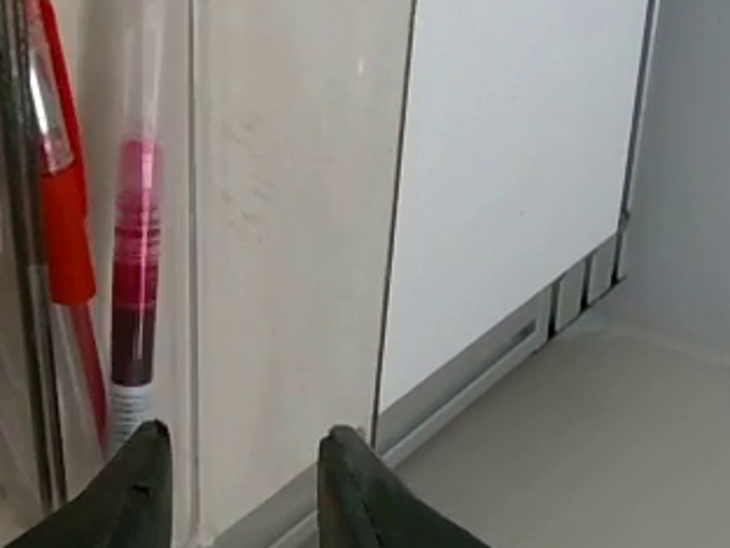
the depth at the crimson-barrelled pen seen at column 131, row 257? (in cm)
about 19.8 centimetres
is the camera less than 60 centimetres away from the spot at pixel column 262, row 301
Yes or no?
yes
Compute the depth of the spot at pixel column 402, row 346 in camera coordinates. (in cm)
about 31.6 centimetres
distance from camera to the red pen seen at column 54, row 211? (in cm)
about 18.0 centimetres
